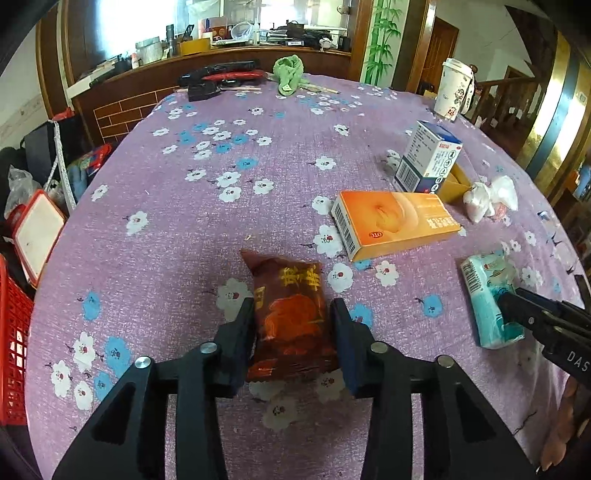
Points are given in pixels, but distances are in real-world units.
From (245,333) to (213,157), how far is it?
197mm

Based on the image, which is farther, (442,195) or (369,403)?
(442,195)

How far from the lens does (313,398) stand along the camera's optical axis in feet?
0.33

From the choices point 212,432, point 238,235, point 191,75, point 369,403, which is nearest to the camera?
point 212,432

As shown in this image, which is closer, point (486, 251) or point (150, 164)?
point (486, 251)

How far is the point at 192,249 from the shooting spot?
0.15m

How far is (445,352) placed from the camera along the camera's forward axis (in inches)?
4.52

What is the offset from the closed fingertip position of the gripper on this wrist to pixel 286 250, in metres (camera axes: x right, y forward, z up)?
(-0.005, 0.025, 0.031)

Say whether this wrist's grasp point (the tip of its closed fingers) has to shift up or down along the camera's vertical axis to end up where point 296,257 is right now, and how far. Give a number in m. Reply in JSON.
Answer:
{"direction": "up", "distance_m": 0.027}

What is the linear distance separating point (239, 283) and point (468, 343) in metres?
0.17

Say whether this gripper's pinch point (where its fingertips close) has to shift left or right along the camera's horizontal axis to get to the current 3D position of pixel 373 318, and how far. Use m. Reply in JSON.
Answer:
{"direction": "right", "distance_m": 0.049}

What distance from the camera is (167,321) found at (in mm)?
117

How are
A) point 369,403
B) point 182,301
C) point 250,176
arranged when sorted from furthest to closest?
1. point 250,176
2. point 182,301
3. point 369,403

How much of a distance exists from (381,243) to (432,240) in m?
0.06

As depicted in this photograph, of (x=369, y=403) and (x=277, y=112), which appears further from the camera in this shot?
(x=277, y=112)

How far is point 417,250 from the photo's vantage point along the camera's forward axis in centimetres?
16.5

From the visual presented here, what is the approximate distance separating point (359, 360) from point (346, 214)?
0.329 feet

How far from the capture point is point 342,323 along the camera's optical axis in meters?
0.10

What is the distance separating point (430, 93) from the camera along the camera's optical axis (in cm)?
239.6

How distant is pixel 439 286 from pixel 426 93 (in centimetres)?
380.9

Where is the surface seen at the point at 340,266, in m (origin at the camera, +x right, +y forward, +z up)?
(0.031, 0.152, -0.014)

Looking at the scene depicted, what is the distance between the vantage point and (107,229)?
0.15 metres

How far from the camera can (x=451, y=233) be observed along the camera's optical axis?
154mm

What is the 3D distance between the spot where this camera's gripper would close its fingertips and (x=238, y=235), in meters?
0.07

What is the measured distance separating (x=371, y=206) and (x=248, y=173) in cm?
11.8

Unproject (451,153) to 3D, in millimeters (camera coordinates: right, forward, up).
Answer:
(132, 145, 78)

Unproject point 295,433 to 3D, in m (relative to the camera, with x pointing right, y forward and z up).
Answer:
(0.001, 0.087, -0.097)
